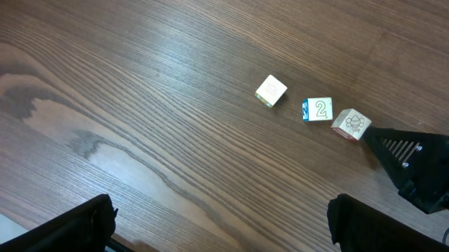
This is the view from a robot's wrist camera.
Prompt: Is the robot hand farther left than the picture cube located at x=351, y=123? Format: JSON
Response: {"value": true}

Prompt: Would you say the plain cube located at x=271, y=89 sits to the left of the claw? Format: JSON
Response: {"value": false}

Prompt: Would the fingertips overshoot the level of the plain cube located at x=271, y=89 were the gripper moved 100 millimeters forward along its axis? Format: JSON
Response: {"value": false}

